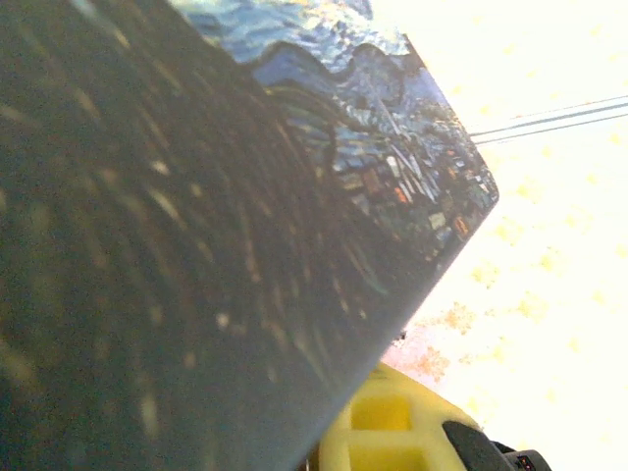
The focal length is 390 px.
Operator: Need depth of point x=434, y=404 from the camera. Answer in mm.
Robot: Close to 68 mm.
Operator: Need depth of point x=607, y=354 from the camera. Answer in mm.
Robot: Close to 626 mm.
Operator: Need depth of point x=444, y=44 from the camera. Answer in mm.
Robot: Close to 549 mm.
Operator: Need depth of point x=494, y=422 from the camera. Answer in mm.
Robot: Close to 626 mm.
Operator: Need depth of point x=489, y=312 from the camera. Answer in mm.
Robot: Close to 678 mm.
Operator: Need depth of point x=502, y=398 from the camera. Answer in mm.
Robot: Close to 634 mm.
Operator: Point x=494, y=224 is how far from the camera? Answer in mm.
Robot: It's roughly 722 mm from the lens.
Operator: Roughly how far is point x=444, y=44 from point x=494, y=224 in the actual scene? Answer in mm.
Robot: About 343 mm apart.
